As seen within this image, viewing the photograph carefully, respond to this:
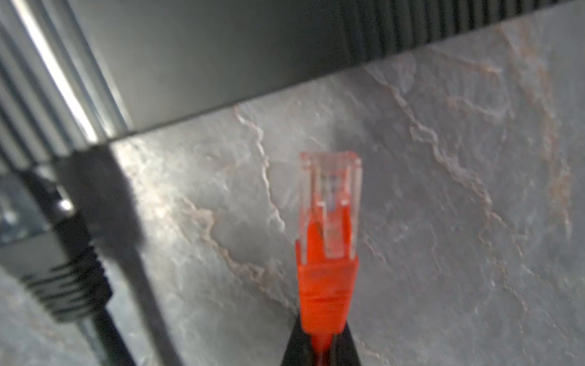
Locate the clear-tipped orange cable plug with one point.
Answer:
(329,207)

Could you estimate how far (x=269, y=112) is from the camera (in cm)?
7.4

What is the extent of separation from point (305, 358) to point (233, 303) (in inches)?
1.22

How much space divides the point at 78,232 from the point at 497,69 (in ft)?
0.397

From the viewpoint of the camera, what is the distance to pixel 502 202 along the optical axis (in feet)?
0.311

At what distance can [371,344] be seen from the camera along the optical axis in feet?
0.354

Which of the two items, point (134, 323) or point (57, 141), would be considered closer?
point (57, 141)

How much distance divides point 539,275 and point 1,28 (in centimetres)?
17.3

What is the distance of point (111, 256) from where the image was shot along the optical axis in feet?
0.270

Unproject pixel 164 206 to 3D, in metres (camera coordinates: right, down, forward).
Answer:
(-0.035, 0.006, 0.079)

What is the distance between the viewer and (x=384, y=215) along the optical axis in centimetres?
9.0

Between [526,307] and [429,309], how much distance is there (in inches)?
2.01

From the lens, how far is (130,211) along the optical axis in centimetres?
7.9

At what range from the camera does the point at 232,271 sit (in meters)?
0.089

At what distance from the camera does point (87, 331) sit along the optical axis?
0.240 feet

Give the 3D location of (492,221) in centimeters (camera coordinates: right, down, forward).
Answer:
(7.6, 1.4, 9.7)
